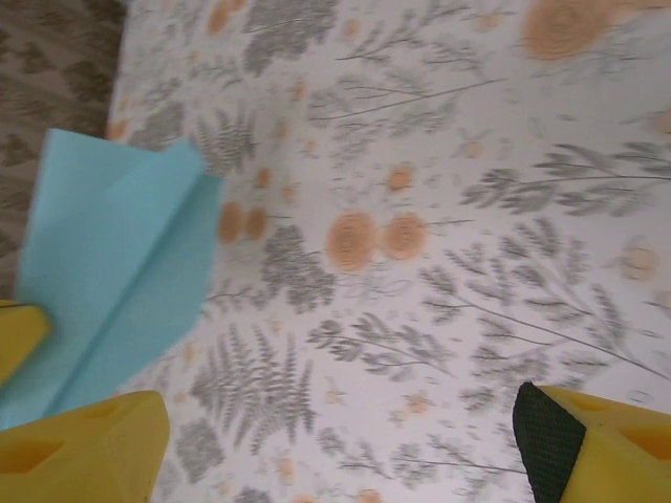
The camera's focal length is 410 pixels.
Are my fingertips within 29 cm of the paper at (117,254)?
yes
Move the end effector until it points at the sheet at (446,168) — how far in each direction, sideways and vertical? I need it in cm. Answer in a sentence.
Move 6.3 cm right and 1.4 cm up.
Along the direction of approach, how far does the sheet at (446,168) lie ahead of the tips? I need it in cm. Answer in a sentence.
The sheet at (446,168) is 16.8 cm ahead.
